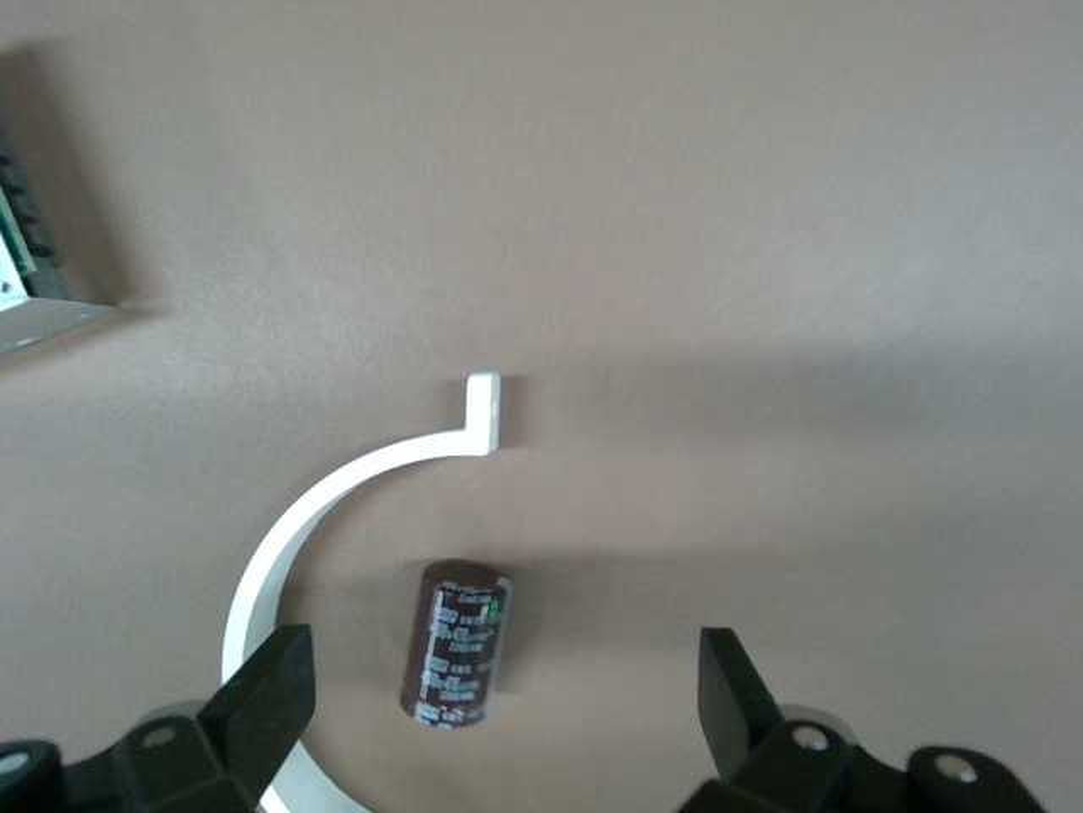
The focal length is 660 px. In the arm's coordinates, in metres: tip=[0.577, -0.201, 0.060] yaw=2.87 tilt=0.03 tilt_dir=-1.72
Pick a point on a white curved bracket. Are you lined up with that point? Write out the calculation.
White curved bracket: pixel (302, 786)
Where the gripper would land: (518, 578)
Offset right in the image ≈ -0.076 m
Offset up in the image ≈ -0.069 m
Image right, in the arm's axes = (cos(yaw), sin(yaw)) = (cos(2.87), sin(2.87)) = (-0.963, 0.268)
Image up, in the arm's axes = (-sin(yaw), cos(yaw)) = (-0.268, -0.963)
Move = offset right · image right + offset up · image up = -0.076 · (-0.963, 0.268) + (-0.069) · (-0.268, -0.963) = (0.092, 0.046) m
New position = tip + move = (0.577, -0.201) + (0.092, 0.046) = (0.669, -0.155) m
Length of the move = √(0.092² + 0.046²) = 0.103 m
Lined up (within 0.02 m)? 0.103 ≥ 0.02, so no
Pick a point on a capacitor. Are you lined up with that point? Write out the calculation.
Capacitor: pixel (464, 597)
Where the gripper would land: (518, 578)
Offset right in the image ≈ -0.015 m
Offset up in the image ≈ 0.002 m
Image right, in the arm's axes = (cos(yaw), sin(yaw)) = (cos(2.87), sin(2.87)) = (-0.963, 0.268)
Image up, in the arm's axes = (-sin(yaw), cos(yaw)) = (-0.268, -0.963)
Move = offset right · image right + offset up · image up = -0.015 · (-0.963, 0.268) + 0.002 · (-0.268, -0.963) = (0.014, -0.006) m
New position = tip + move = (0.577, -0.201) + (0.014, -0.006) = (0.591, -0.207) m
Length of the move = √(0.014² + (-0.006)²) = 0.015 m
Lined up (within 0.02 m)? 0.015 < 0.02, so yes
